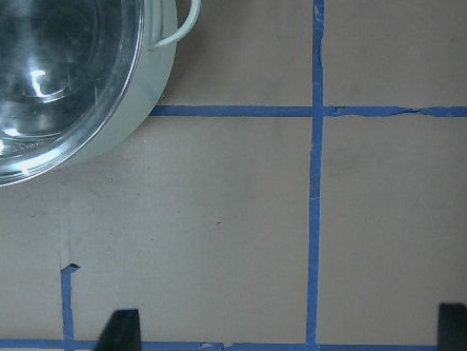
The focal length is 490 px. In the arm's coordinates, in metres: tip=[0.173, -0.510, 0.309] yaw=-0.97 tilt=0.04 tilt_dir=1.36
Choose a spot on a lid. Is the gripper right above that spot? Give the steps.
Lid: pixel (48, 25)
Spot straight below the gripper: (272, 180)
Offset right in the image ≈ -0.188 m
Offset up in the image ≈ 0.141 m
Image right, in the arm's axes = (cos(yaw), sin(yaw)) = (cos(-0.97), sin(-0.97)) = (0.565, -0.825)
Image up, in the arm's axes = (-sin(yaw), cos(yaw)) = (0.825, 0.565)
Move = offset right × image right + offset up × image up = -0.188 × (0.565, -0.825) + 0.141 × (0.825, 0.565) = (0.010, 0.235) m
Goal = tip + move = (0.173, -0.510) + (0.010, 0.235) = (0.183, -0.275) m
Length of the move = √(0.010² + 0.235²) = 0.235 m
Lined up (within 0.02 m)? 0.235 ≥ 0.02, so no
